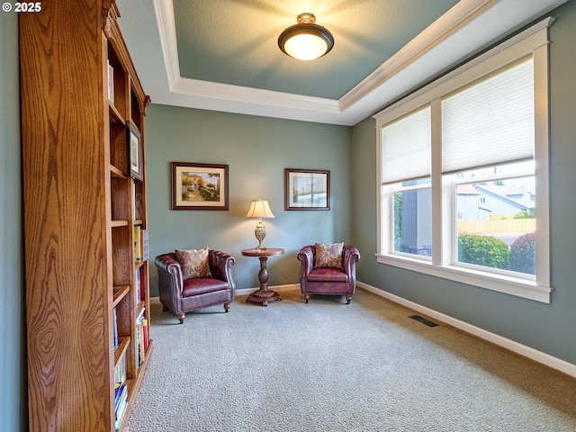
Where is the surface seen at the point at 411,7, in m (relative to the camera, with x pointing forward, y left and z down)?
(2.34, -1.03, -1.74)

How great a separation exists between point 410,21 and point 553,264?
2360 mm

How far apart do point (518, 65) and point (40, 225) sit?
3.63 m

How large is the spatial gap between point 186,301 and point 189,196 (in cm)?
159

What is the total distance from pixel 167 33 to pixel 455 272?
3.70m

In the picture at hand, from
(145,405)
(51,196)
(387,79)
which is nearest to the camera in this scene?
(51,196)

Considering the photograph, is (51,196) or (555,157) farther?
(555,157)

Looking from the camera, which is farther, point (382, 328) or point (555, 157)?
point (382, 328)

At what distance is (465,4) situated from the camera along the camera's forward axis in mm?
2250

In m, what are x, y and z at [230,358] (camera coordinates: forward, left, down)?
(2.40, 0.49, 1.22)

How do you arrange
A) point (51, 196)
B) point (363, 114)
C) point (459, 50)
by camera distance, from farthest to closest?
point (363, 114)
point (459, 50)
point (51, 196)

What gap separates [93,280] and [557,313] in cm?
320

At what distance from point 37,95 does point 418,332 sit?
11.3 ft

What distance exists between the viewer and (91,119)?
4.42 feet

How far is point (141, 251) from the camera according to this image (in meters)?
2.36

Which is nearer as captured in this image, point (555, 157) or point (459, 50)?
point (555, 157)

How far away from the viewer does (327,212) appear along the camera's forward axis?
15.9 feet

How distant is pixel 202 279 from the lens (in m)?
3.51

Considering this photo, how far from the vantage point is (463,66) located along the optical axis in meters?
2.86

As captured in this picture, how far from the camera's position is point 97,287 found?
136 centimetres

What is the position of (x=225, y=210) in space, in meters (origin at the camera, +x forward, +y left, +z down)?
(4.27, 0.95, -0.09)

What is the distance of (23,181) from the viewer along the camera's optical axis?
129cm

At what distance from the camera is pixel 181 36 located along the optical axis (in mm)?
2699
